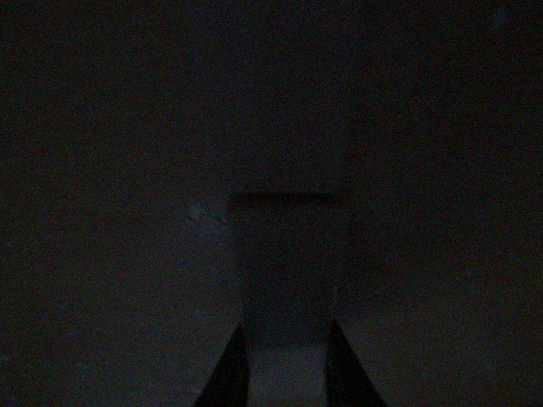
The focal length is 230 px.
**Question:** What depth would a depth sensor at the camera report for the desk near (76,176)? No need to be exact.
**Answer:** ~70 mm

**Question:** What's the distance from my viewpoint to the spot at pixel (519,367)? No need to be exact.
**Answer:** ~103 mm

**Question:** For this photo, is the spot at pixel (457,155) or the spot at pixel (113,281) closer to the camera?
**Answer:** The spot at pixel (457,155)

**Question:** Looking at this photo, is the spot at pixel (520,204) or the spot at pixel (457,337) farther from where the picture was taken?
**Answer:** The spot at pixel (457,337)

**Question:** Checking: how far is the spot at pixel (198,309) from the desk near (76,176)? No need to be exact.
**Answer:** ~61 mm

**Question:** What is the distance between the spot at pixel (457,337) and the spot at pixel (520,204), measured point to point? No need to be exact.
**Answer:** ~61 mm

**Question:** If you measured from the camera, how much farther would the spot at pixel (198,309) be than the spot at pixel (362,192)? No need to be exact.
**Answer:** ~28 mm

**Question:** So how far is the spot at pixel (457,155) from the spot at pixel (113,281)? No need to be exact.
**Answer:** ~123 mm

